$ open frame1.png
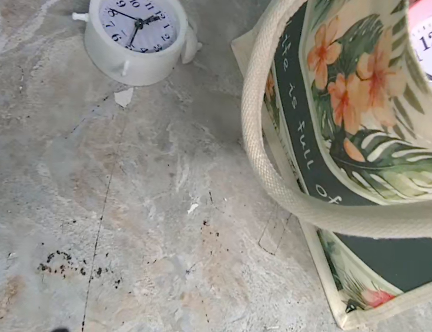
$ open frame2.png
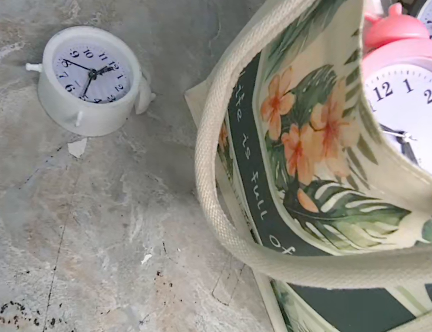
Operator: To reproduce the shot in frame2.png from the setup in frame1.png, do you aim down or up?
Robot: Up.
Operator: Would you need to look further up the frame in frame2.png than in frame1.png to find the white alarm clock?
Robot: No.
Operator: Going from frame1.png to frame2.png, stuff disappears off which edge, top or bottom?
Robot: Bottom.
